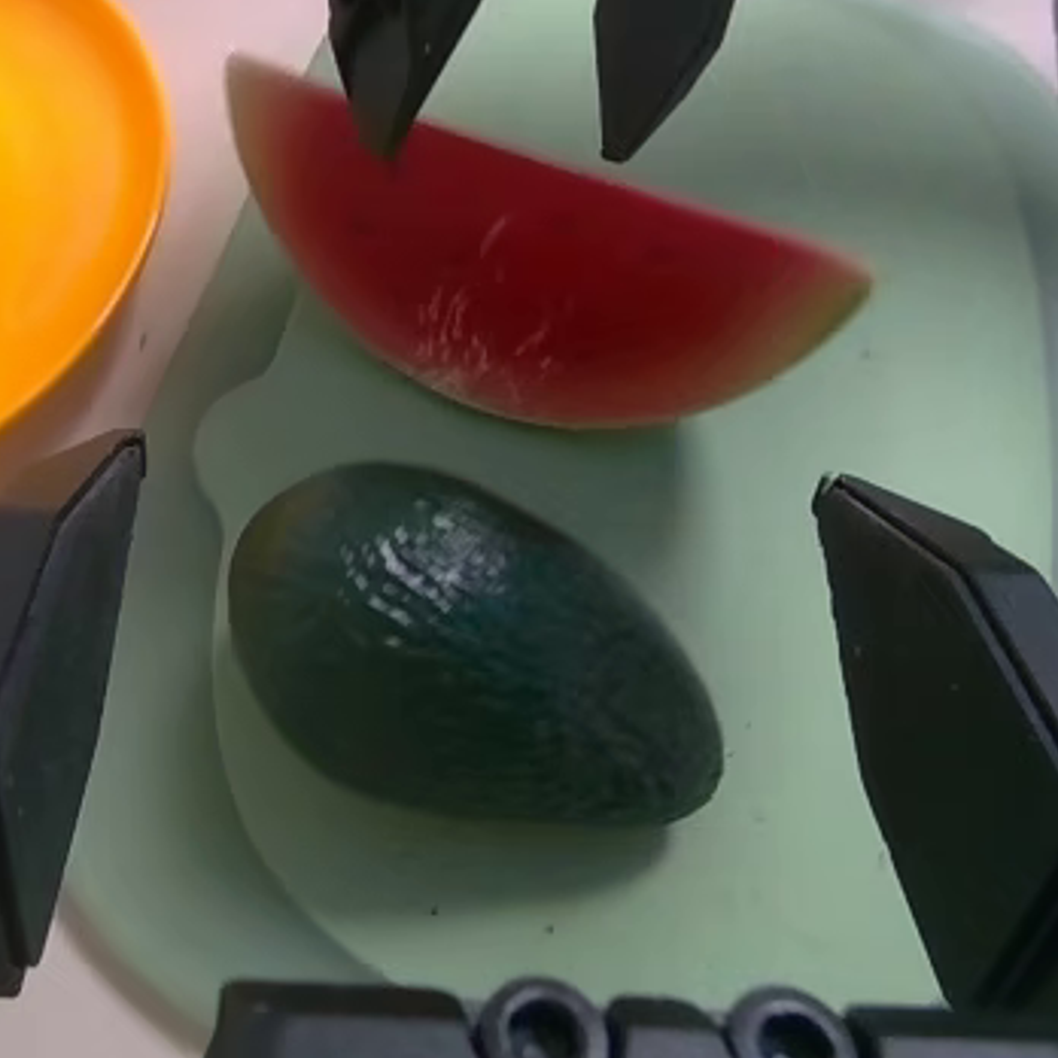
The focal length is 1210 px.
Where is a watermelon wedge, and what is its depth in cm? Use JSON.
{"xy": [548, 293], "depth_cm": 21.4}
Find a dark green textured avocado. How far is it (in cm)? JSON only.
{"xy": [439, 649], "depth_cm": 18.9}
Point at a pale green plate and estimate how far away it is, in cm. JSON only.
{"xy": [858, 123], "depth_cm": 34.1}
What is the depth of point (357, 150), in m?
0.219
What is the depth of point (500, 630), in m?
0.192
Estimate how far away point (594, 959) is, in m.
0.222
